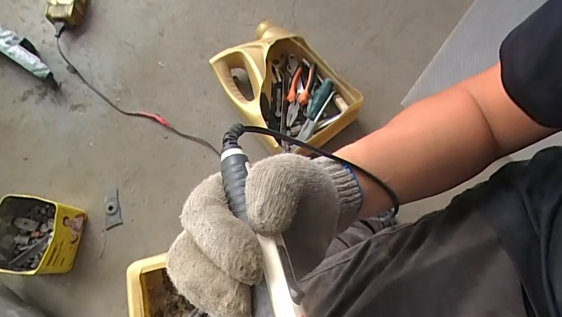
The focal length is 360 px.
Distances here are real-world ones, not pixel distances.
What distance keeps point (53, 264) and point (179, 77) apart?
0.462 meters

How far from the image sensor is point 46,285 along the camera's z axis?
0.697 metres

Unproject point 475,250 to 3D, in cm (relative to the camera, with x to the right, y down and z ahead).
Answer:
(17.3, 8.1, 31.7)

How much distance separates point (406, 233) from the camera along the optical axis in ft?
1.166

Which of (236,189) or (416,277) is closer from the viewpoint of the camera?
(236,189)

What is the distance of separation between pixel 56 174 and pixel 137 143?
18.0 cm

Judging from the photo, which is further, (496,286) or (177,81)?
(177,81)

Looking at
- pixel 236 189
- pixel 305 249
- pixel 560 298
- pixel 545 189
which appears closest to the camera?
pixel 236 189

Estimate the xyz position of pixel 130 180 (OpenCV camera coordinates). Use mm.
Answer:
(-321, 47, 761)

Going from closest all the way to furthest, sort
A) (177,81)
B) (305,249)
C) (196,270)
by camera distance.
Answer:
(196,270), (305,249), (177,81)

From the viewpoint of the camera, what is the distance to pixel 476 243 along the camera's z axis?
1.047 feet

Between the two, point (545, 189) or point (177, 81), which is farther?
point (177, 81)

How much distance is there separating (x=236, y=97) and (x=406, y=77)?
16.24 inches

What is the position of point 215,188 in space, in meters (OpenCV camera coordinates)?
(-0.038, 0.017, 0.204)

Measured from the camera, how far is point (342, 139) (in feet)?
2.685

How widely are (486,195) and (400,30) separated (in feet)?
2.041

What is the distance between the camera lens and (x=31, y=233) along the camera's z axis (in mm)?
700

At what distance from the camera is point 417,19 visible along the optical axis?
910 millimetres

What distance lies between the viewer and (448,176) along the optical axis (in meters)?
0.341

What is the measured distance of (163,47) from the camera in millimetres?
853

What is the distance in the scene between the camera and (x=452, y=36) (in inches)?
33.71

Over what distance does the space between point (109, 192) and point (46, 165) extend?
6.31 inches

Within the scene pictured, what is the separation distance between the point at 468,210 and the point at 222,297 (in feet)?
0.973
